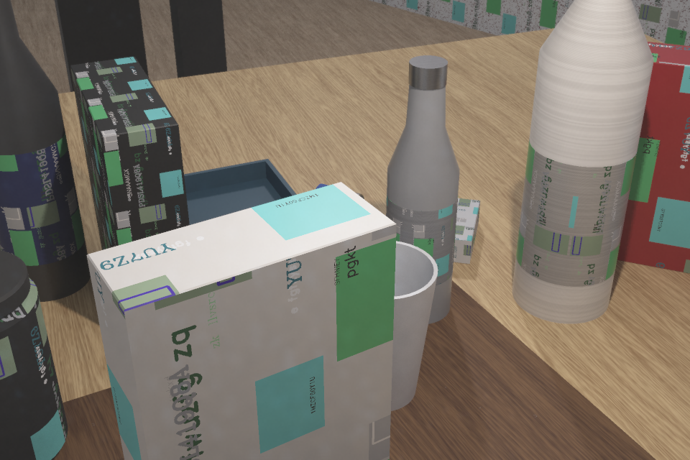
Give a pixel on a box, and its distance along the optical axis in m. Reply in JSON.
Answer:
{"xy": [129, 152], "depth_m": 0.662}

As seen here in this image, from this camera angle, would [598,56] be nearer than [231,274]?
No

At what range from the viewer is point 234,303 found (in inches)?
17.31

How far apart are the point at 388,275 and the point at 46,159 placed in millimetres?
386

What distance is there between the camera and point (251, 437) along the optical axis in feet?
1.60

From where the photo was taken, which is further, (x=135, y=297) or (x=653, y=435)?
(x=653, y=435)

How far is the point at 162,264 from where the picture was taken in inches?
17.33

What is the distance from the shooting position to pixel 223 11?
429.6 centimetres

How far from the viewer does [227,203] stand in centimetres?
95.7

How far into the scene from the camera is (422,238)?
2.361ft

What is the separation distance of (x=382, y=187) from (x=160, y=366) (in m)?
0.59

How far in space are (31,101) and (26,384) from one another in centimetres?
25.3

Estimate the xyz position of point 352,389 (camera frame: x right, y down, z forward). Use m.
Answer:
(0.004, 0.095, 0.516)

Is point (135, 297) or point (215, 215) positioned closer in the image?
point (135, 297)

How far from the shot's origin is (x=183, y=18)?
2.45 metres

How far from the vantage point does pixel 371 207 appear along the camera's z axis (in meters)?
0.49

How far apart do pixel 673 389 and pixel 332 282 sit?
1.199 feet

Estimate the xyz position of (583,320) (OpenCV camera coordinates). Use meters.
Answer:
(0.211, 0.081, 0.770)
